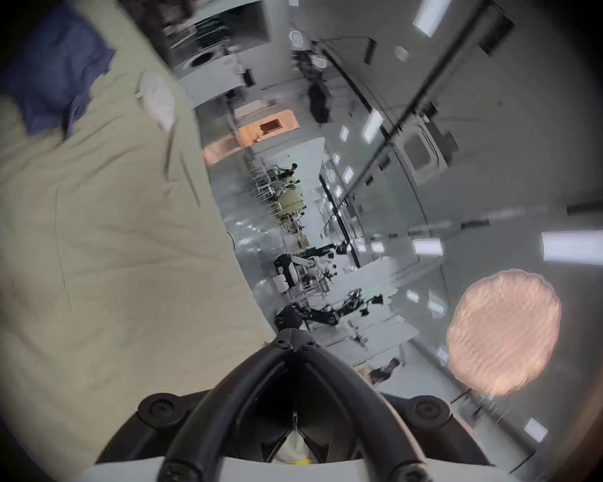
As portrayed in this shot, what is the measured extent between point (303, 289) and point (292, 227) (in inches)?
124.35

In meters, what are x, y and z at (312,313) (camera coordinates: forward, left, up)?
(2.587, -0.158, -1.026)

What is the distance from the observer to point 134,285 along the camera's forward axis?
0.915ft

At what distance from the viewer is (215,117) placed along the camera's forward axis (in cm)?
360.8

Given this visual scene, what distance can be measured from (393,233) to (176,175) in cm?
761.2

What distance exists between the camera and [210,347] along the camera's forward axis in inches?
16.64

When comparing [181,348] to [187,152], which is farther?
[187,152]

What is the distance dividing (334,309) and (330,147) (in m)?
6.464

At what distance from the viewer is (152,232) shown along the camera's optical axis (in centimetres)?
38.7

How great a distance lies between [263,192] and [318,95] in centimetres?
404.1

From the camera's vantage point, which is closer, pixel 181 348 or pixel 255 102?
pixel 181 348

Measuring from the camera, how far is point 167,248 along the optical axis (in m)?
0.430

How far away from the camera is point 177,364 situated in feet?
0.950

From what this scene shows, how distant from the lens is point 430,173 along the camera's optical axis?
8.900 ft

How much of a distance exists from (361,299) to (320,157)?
6.235m

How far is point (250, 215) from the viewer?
374.1 cm

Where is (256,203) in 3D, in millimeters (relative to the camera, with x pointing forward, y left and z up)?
(4688, 1131, 939)

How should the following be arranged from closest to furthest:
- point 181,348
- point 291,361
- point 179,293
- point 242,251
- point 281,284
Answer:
point 291,361 < point 181,348 < point 179,293 < point 242,251 < point 281,284

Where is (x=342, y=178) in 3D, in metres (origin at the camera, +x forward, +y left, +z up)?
(7.510, -1.653, 2.535)

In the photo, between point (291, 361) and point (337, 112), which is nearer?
point (291, 361)

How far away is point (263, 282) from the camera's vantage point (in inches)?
108.67

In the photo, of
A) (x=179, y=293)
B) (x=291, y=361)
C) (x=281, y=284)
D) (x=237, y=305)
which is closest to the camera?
(x=291, y=361)

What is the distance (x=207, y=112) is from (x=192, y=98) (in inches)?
57.86
